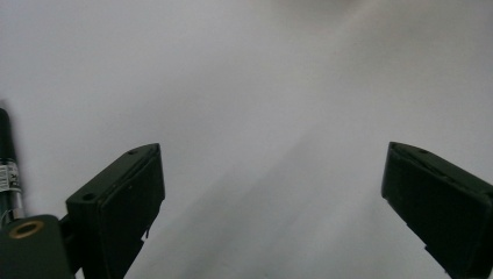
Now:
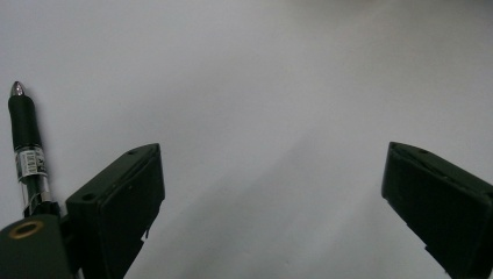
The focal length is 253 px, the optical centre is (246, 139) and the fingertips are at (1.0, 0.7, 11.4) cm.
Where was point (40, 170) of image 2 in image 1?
[12, 185]
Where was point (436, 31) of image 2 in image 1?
[424, 30]
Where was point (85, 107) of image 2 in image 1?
[62, 118]
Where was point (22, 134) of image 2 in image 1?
out of view
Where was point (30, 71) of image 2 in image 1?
[7, 80]
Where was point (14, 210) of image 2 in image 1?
out of view
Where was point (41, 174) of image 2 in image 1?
[14, 190]
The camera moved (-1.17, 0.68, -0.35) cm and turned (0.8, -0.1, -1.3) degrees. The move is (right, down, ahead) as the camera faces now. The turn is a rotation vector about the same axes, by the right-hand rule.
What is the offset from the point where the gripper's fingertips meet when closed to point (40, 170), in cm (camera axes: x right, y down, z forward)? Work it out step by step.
In image 1: (12, 185)
Lens distortion: small
Without the rotation = (12, 185) rotated by (-0.8, 0.1, 1.3) degrees = (11, 183)
Parallax in x = 11 - 40 = -29 px
Pixels from centre = 11 - 246 = -235 px
Depth = (focal length · move right - pixels from centre · move ahead) / parallax = (253 · (-1.17) - (-235) · (-0.35)) / (-29) = (-296.01 - 82.25) / (-29) = -378.26 / (-29) = 13.0 cm
Right of the camera = (x - centre x) · depth / focal length = (40 - 246) · 13.0 / 253 = -10.6 cm
Down from the camera = (y - centre y) · depth / focal length = (170 - 139) · 13.0 / 253 = 1.6 cm
Offset = (right, down, depth) - fingertips = (-10.6, 1.6, 13.0) - (1.0, 0.7, 11.4) = (-11.6, 0.9, 1.6) cm
Would the fingertips close on that exact spot? no
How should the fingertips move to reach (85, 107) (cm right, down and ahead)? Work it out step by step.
In image 1: (62, 118)
Lens distortion: small
Without the rotation = (62, 118) rotated by (-0.8, 0.1, 1.3) degrees = (63, 117)
Parallax in x = 63 - 85 = -22 px
Pixels from centre = 63 - 246 = -183 px
Depth = (focal length · move right - pixels from centre · move ahead) / parallax = (253 · (-1.17) - (-183) · (-0.35)) / (-22) = (-296.01 - 64.05) / (-22) = -360.06 / (-22) = 16.4 cm
Right of the camera ≈ -10.6 cm
Down from the camera ≈ -2.1 cm
Offset = (right, down, depth) - fingertips = (-10.6, -2.1, 16.4) - (1.0, 0.7, 11.4) = (-11.6, -2.8, 5.0) cm
Would the fingertips close on that exact spot? no
